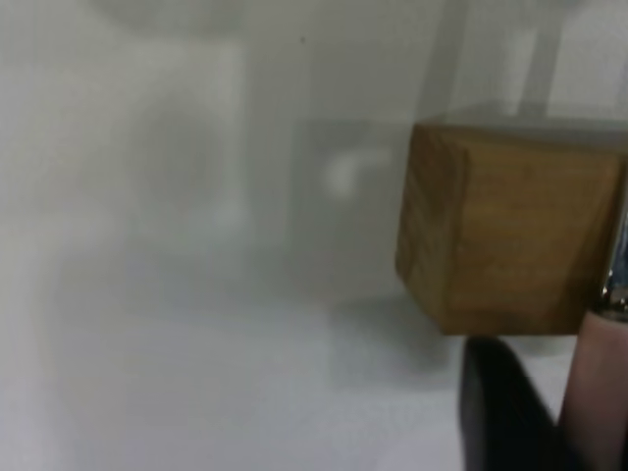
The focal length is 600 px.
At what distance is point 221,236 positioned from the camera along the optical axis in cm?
12.2

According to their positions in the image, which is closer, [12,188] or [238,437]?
[12,188]

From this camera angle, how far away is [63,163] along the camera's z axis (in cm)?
11.1

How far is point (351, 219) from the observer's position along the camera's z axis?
124 mm

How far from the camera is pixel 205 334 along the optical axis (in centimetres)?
13.0

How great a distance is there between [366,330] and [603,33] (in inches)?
2.92

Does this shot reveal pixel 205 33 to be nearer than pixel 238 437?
Yes

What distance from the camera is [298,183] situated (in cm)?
12.0

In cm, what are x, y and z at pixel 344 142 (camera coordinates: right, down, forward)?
(0.5, -1.9, 11.7)

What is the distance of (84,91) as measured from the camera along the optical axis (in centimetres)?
10.8

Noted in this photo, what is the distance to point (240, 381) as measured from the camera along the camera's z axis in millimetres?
135

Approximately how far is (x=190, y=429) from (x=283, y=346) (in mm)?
29

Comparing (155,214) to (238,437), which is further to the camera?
(238,437)

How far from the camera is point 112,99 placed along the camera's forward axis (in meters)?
0.11

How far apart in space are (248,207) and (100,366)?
0.157ft

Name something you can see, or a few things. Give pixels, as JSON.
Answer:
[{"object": "wooden block", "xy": [510, 235]}, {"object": "pink spoon", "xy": [599, 392]}]

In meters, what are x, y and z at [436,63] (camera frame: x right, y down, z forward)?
(0.021, -0.033, 0.111)
